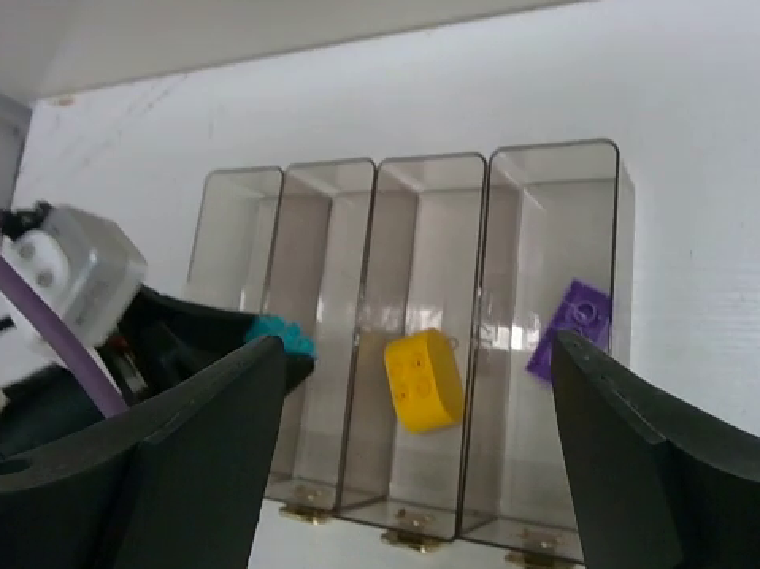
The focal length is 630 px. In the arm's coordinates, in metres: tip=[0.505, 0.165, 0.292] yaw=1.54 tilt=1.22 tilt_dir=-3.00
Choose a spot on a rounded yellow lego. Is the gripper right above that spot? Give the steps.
Rounded yellow lego: at (424, 378)
Where the gripper would land: (619, 415)
Error right in the image ≈ -0.109 m
Error up in the image ≈ 0.025 m
Image right, in the arm's axes = (cos(yaw), sin(yaw)) = (cos(1.54), sin(1.54)) = (0.031, 1.000)
Image up, in the arm's axes = (-sin(yaw), cos(yaw)) = (-1.000, 0.031)
Move = error right · image right + error up · image up = -0.109 · (0.031, 1.000) + 0.025 · (-1.000, 0.031) = (-0.028, -0.108) m
New position = tip + move = (0.505, 0.165) + (-0.028, -0.108) = (0.477, 0.057) m
Distance to move = √((-0.028)² + (-0.108)²) = 0.112 m
Lined up (within 0.02 m)? 0.112 ≥ 0.02, so no
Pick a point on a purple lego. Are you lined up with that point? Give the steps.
Purple lego: at (586, 308)
Where the gripper would land: (619, 415)
Error right in the image ≈ -0.009 m
Error up in the image ≈ 0.062 m
Image right, in the arm's axes = (cos(yaw), sin(yaw)) = (cos(1.54), sin(1.54)) = (0.031, 1.000)
Image up, in the arm's axes = (-sin(yaw), cos(yaw)) = (-1.000, 0.031)
Move = error right · image right + error up · image up = -0.009 · (0.031, 1.000) + 0.062 · (-1.000, 0.031) = (-0.062, -0.007) m
New position = tip + move = (0.505, 0.165) + (-0.062, -0.007) = (0.443, 0.158) m
Distance to move = √((-0.062)² + (-0.007)²) = 0.062 m
Lined up (within 0.02 m)? 0.062 ≥ 0.02, so no
